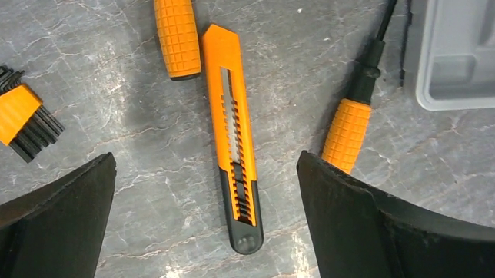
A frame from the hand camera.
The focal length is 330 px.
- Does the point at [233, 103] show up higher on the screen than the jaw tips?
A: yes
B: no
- A
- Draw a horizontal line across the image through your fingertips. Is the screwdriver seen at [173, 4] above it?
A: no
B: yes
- B
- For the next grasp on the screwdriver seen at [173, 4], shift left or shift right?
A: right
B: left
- B
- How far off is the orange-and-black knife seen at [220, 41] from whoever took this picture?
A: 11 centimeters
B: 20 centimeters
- B
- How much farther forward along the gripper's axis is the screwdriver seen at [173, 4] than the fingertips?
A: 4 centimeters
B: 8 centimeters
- B
